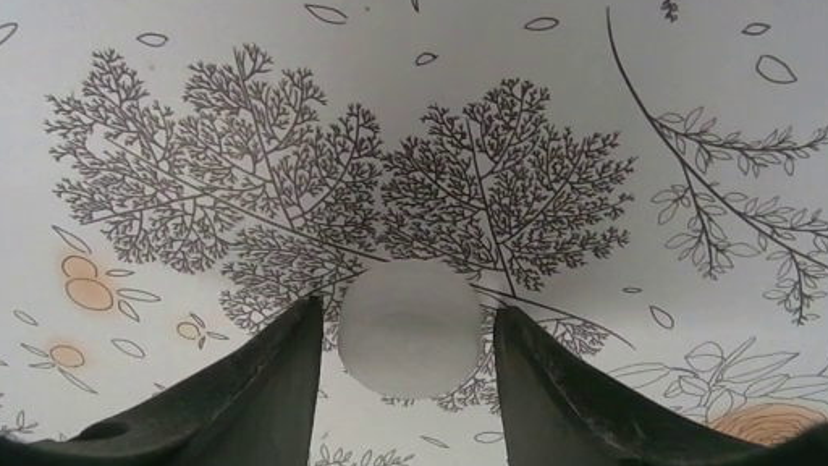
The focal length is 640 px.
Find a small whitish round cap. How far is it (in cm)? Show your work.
Position in the image: (413, 316)
Edges: (338, 330), (479, 330)
Span in the image = 479 - 338 = 141 px
True span ~ 3.1 cm
Distance = focal length * true span / span in the image = 640 * 3.1 / 141 = 14.1 cm
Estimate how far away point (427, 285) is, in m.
0.139
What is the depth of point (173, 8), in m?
0.114
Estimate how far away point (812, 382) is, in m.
0.156
